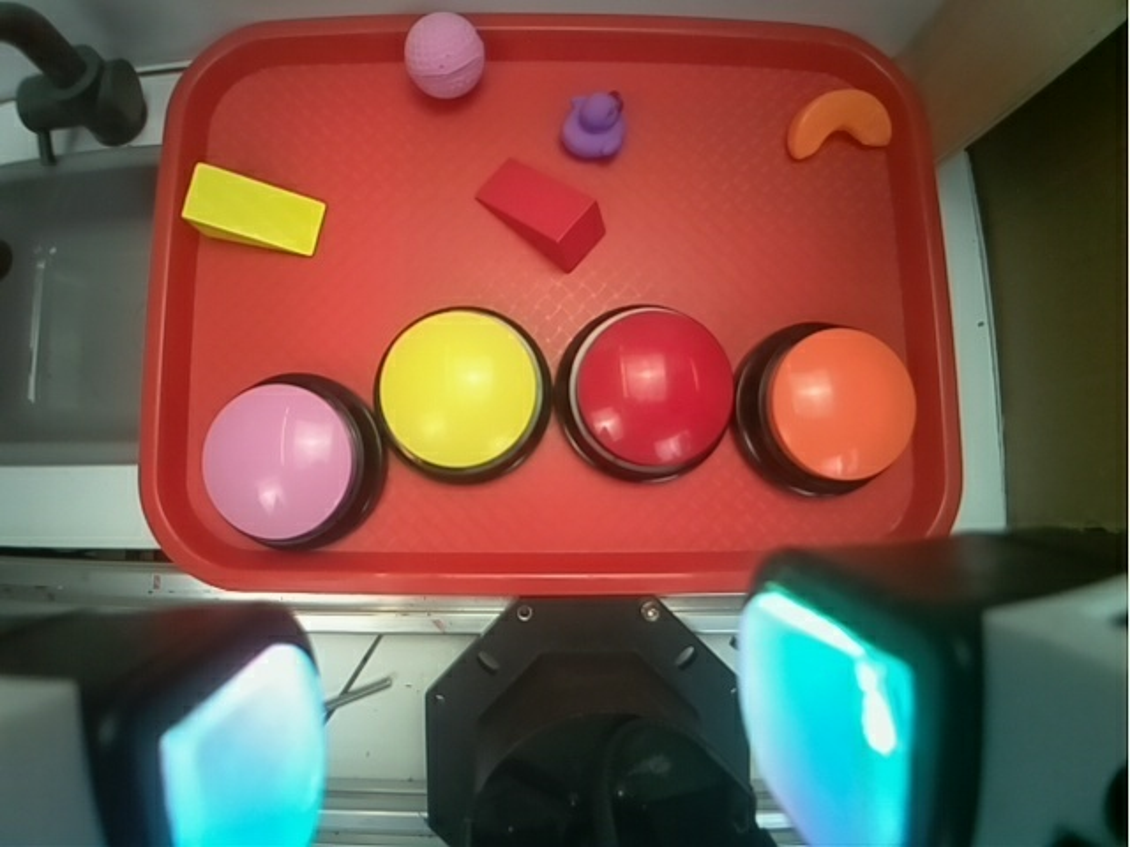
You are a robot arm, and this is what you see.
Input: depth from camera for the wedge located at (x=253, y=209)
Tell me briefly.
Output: About 11.2 inches.
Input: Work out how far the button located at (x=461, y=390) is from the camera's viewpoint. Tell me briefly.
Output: 10.1 inches or so.
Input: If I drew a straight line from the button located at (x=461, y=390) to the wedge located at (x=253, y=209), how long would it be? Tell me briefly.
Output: About 5.8 inches, straight-line.
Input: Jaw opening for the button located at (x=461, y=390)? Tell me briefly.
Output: Somewhere near 3.0 inches.
